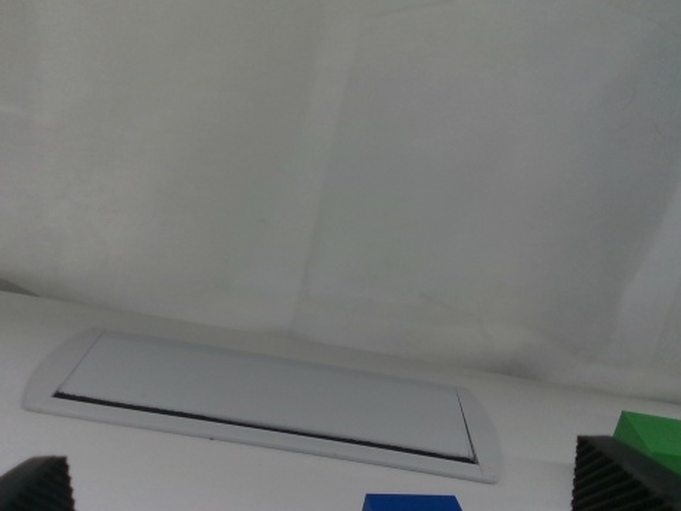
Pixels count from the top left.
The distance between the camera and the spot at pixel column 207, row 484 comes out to 39.1 centimetres.
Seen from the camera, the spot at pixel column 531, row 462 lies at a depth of 48.2 centimetres.
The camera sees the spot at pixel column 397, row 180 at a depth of 52.8 centimetres.
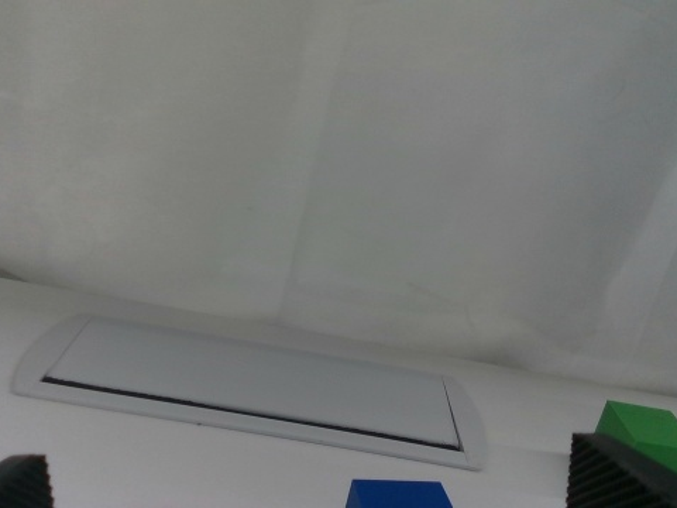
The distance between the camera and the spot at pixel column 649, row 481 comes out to 9.0 centimetres.
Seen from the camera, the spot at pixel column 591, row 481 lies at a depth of 10.4 centimetres.
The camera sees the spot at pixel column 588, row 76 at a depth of 49.8 centimetres.
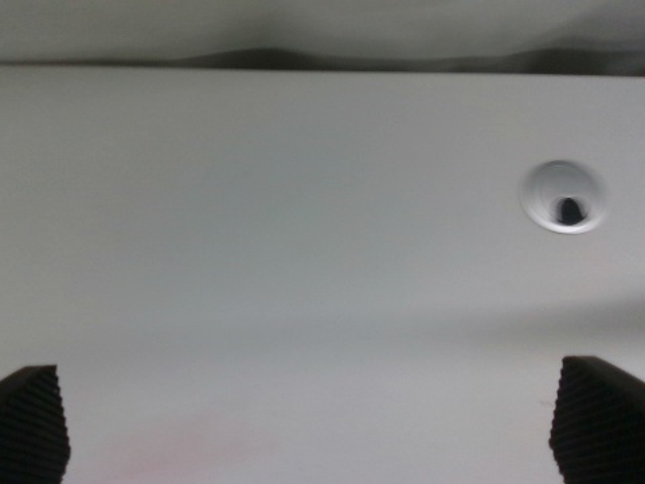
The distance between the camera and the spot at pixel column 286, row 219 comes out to 40.8 centimetres.
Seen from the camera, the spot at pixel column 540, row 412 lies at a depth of 38.3 centimetres.
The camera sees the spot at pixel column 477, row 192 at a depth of 42.9 centimetres.
